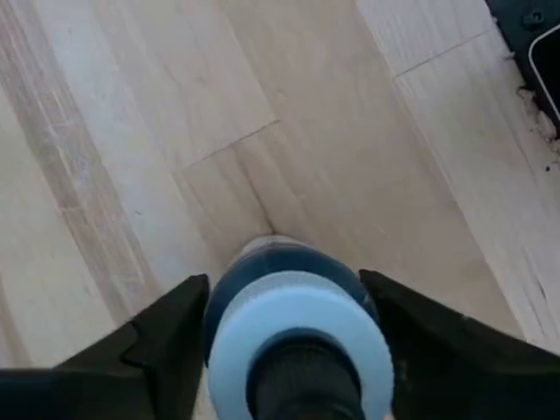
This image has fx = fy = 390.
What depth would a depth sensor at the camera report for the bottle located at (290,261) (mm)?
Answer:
It's about 81 mm away.
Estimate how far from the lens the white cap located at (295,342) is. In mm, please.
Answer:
I'd estimate 64 mm.
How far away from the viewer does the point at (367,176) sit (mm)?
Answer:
Estimated at 148 mm.
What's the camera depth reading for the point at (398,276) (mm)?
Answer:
148 mm from the camera.
